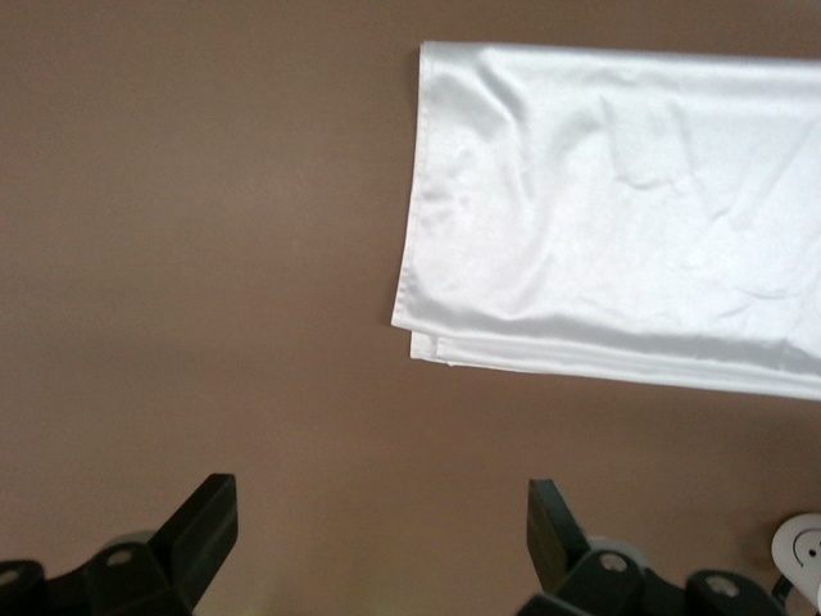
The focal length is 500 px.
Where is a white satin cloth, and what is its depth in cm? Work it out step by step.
Position in the image: (616, 205)
Opposite edges: (605, 378), (622, 52)
Size in the image = sqrt((622 - 605)^2 + (378 - 52)^2) = 326 px
Actual size: about 35.5 cm
Distance = focal length * actual size / size in the image = 500 * 35.5 / 326 = 54.4 cm
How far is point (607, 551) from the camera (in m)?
0.11
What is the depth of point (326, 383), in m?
0.60
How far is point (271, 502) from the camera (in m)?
0.63
